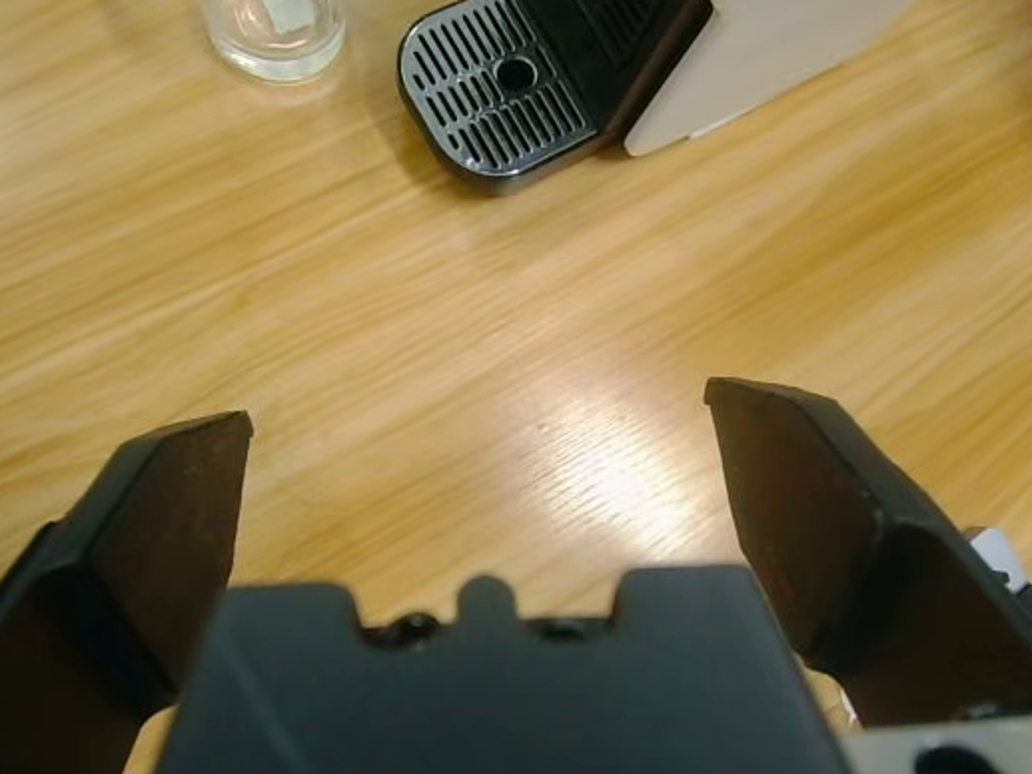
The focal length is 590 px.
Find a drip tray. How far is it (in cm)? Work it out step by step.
Position in the image: (488, 90)
Endpoints: (443, 11), (536, 176)
Apparent size = sqrt((536 - 443)^2 + (176 - 11)^2) = 189 px
True size: about 8.6 cm
Distance = focal length * true size / apparent size = 590 * 8.6 / 189 = 26.8 cm
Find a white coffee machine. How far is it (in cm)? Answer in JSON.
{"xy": [643, 44], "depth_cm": 23.3}
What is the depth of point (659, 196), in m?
0.314
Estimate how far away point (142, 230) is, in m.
0.263
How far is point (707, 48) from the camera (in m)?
0.229
